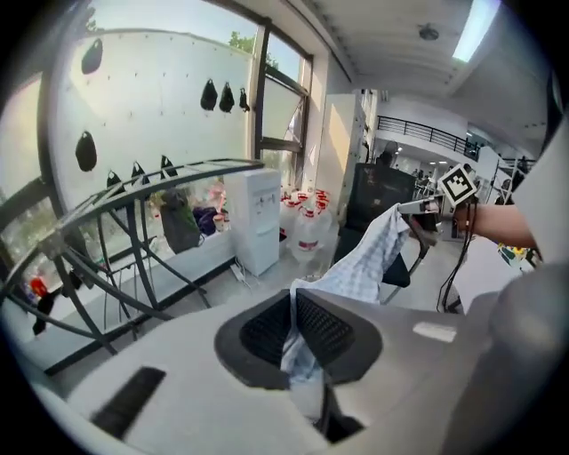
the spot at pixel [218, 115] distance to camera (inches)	35
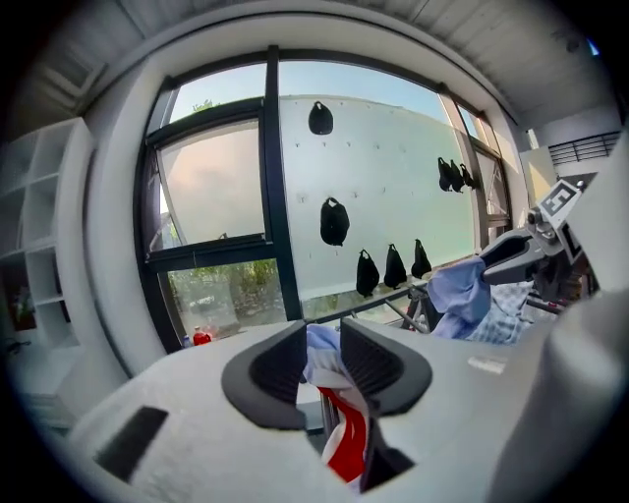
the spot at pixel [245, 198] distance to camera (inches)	31
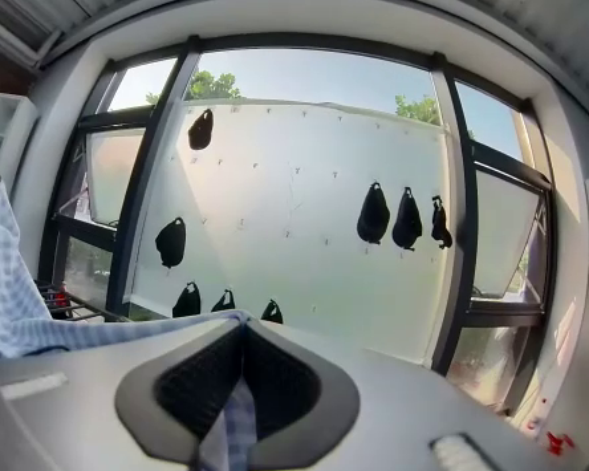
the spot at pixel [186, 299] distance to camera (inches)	34
